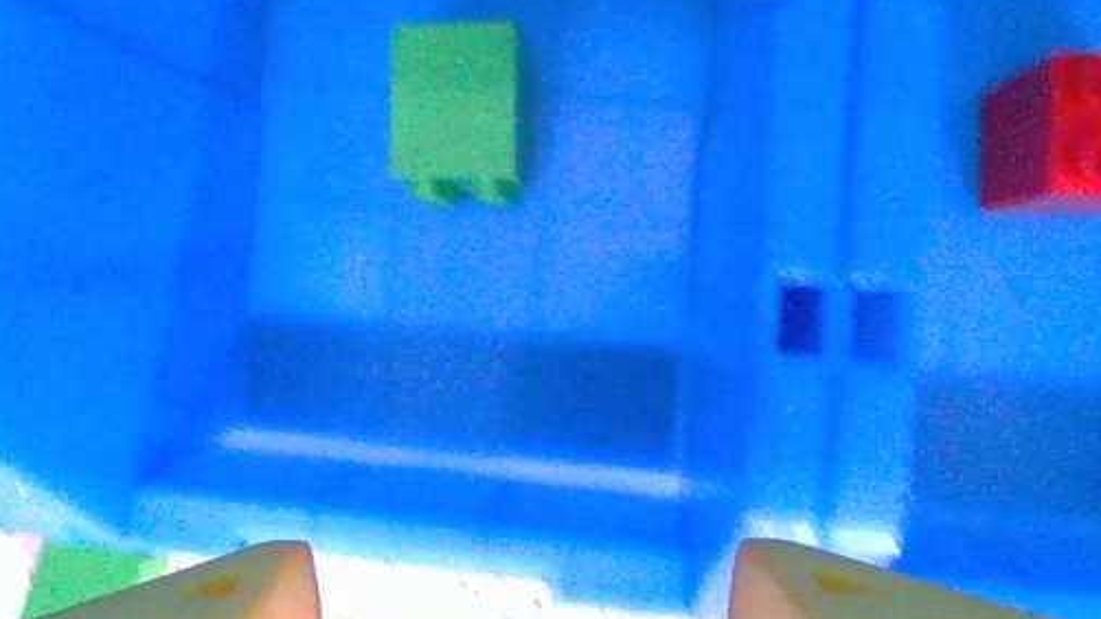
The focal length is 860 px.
**What gripper opening do I need for the green plastic lego brick at (455, 91)? I need it in centimeters. Roughly is fine.**
Approximately 3 cm.

**Give me the depth of the green plastic lego brick at (455, 91). I need it in centimeters. Roughly is fine.**
Estimated at 21 cm.

**Estimate the camera's range to the low blue plastic tray. I need it in centimeters. Roughly is fine.**
It's 20 cm away.

